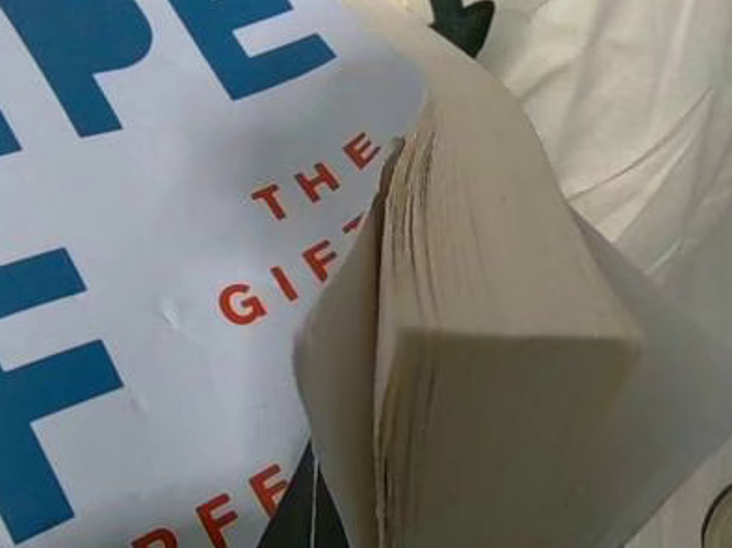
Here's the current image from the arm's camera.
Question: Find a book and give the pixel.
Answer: (4,251)

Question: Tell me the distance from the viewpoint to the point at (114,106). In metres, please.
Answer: Roughly 0.128 meters.

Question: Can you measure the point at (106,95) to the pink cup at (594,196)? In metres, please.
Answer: No pink cup in view.

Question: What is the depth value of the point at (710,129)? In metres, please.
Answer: Roughly 0.238 meters.

